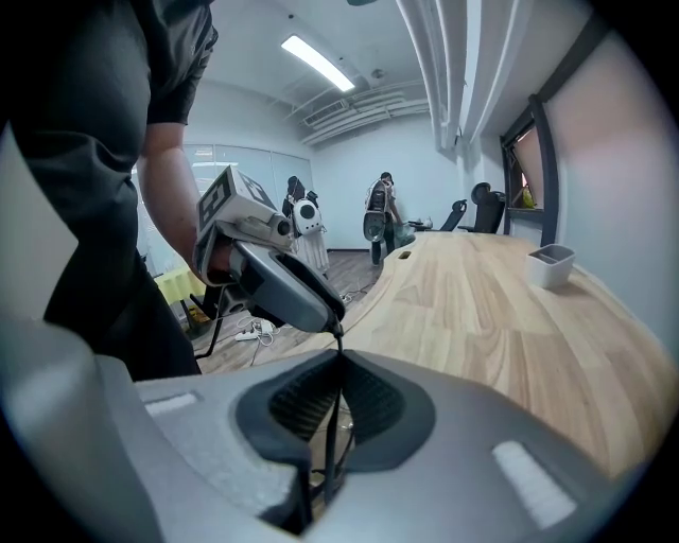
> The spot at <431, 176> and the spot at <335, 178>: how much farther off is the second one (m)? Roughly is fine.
about 1.0 m
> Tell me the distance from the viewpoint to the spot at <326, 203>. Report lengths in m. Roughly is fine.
about 3.8 m
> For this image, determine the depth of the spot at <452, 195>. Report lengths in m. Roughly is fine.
about 2.4 m
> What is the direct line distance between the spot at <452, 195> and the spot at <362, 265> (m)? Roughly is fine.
about 2.1 m
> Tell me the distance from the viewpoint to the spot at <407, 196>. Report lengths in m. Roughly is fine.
about 2.8 m
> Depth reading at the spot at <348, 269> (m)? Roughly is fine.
about 2.9 m
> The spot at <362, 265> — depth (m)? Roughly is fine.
about 3.0 m
